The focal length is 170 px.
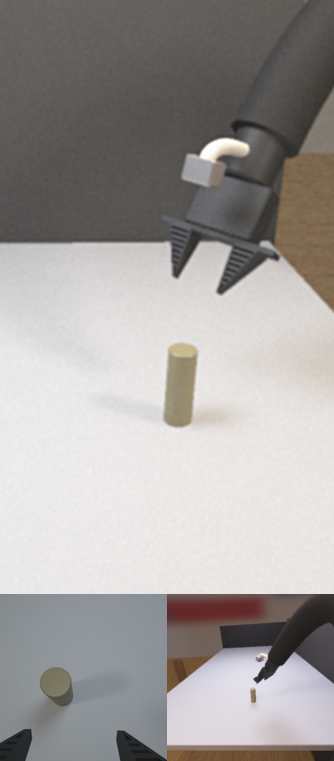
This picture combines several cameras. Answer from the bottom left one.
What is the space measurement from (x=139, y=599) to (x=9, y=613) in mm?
209

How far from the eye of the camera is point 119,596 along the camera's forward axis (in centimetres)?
27.4

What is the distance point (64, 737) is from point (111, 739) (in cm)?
6.0

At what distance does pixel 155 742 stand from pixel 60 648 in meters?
0.181

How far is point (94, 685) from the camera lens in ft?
0.763

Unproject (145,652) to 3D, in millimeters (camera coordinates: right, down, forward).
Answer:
(92, -37, 249)

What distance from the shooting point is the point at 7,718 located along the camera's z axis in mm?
217

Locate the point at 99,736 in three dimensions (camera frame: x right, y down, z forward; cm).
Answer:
(2.1, 7.5, 21.5)

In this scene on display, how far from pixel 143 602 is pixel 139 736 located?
8.12 inches

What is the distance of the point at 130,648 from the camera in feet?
0.818

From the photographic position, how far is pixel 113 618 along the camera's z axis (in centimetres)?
26.2

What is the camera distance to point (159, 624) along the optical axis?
26.2 centimetres

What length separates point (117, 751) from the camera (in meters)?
0.211

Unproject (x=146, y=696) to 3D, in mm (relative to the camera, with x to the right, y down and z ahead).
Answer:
(87, 26, 231)

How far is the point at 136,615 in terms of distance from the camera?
0.870 feet

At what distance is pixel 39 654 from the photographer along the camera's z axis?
242mm
